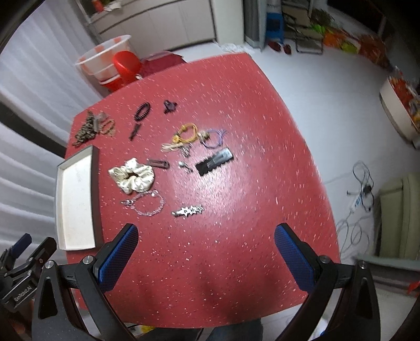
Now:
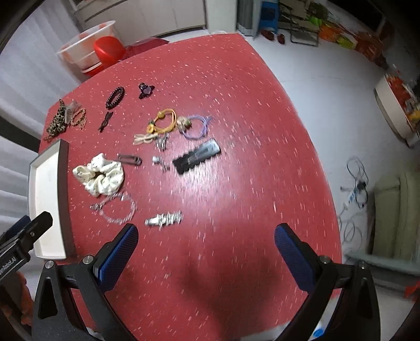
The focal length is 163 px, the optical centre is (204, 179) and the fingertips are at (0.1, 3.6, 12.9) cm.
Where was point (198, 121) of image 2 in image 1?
[215, 134]
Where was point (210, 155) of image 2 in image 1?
[224, 161]
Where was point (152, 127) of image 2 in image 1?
[177, 138]
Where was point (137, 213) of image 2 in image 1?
[165, 207]
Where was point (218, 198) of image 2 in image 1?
[231, 194]
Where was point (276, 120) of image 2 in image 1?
[278, 131]
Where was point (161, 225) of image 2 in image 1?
[186, 214]
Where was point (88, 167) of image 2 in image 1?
[122, 169]
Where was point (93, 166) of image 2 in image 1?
[127, 167]
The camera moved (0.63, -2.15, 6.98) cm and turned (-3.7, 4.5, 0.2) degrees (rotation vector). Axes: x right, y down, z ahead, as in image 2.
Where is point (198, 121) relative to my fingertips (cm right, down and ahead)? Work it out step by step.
Same point in image 1: (215, 134)
Lens distortion: small
Corrected for the turn = (215, 134) rotated by (3.7, -4.5, -0.2) degrees = (202, 123)
Shift in x = 202 - 198 = 4 px, too small to triangulate
Depth ≈ 28.5 cm
Right of the camera ≈ -1.1 cm
Down from the camera ≈ -10.6 cm
Offset = (right, down, depth) - fingertips = (-1.1, -10.6, 28.5) - (0.1, 3.6, 12.9) = (-1.2, -14.2, 15.6) cm
Between the fingers? no
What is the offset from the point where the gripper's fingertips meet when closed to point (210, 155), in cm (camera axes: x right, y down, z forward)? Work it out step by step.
Same point in image 1: (224, 161)
Lens distortion: small
Corrected for the turn = (224, 161) rotated by (3.7, -4.5, -0.2) degrees = (211, 150)
Shift in y = 150 - 155 = -5 px, too small to triangulate
Depth ≈ 26.3 cm
Right of the camera = (x - centre x) × depth / focal length = (210 - 204) × 26.3 / 163 = 1.0 cm
Down from the camera = (y - centre y) × depth / focal length = (155 - 179) × 26.3 / 163 = -3.9 cm
Offset = (right, down, depth) - fingertips = (1.0, -3.9, 26.3) - (0.1, 3.6, 12.9) = (0.9, -7.5, 13.4) cm
Between the fingers? no
